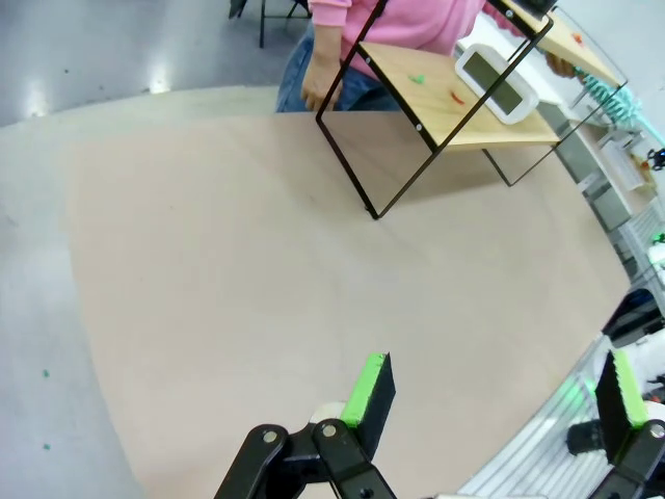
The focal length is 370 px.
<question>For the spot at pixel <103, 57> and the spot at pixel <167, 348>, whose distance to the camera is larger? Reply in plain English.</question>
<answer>The spot at pixel <103, 57>, it's more distant.</answer>
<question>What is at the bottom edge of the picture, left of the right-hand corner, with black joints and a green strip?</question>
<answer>A gripper finger</answer>
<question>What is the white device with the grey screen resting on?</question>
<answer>It is resting on the lower wooden board of the black-framed rack.</answer>
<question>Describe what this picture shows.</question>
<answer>A robot gripper with bright green-edged fingers is over a mostly bare beige tabletop, with a black-framed wooden rack at the far side and a person in a pink top behind it.</answer>
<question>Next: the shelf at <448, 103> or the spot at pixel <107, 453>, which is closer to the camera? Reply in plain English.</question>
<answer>The shelf at <448, 103>, I think.</answer>
